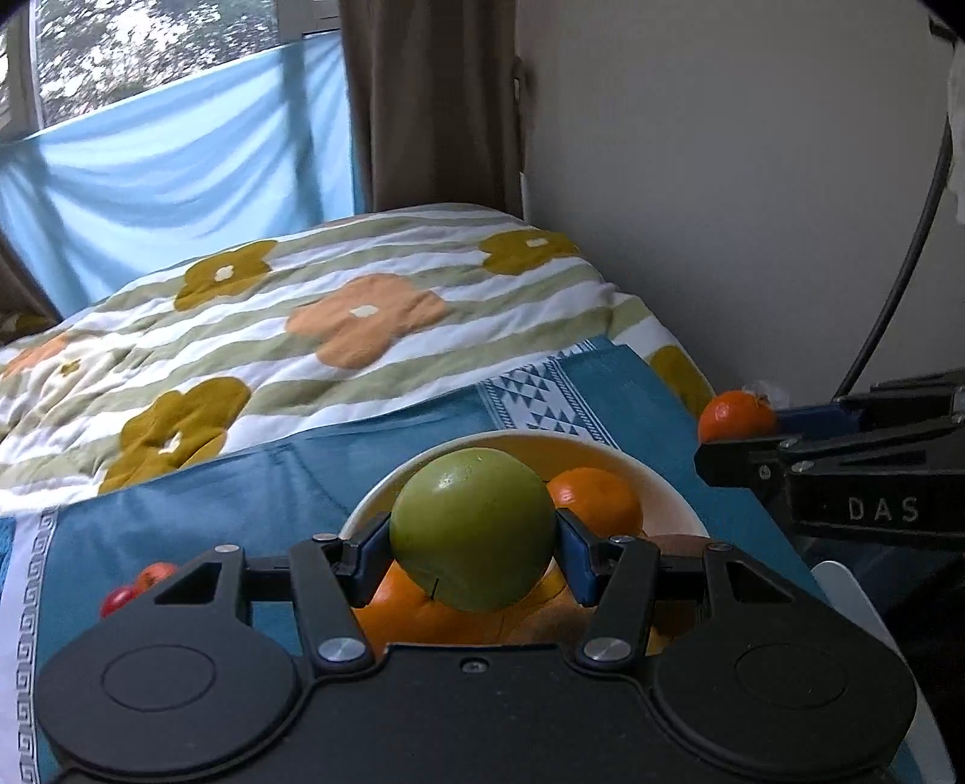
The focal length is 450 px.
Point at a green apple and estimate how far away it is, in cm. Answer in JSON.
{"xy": [474, 518], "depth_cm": 12.2}
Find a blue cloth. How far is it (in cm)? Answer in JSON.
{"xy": [233, 154], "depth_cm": 109.5}
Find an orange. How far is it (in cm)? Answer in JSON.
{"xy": [597, 496], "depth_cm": 22.2}
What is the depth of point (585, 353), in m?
0.375
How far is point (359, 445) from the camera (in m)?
0.316
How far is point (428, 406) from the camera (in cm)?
34.6
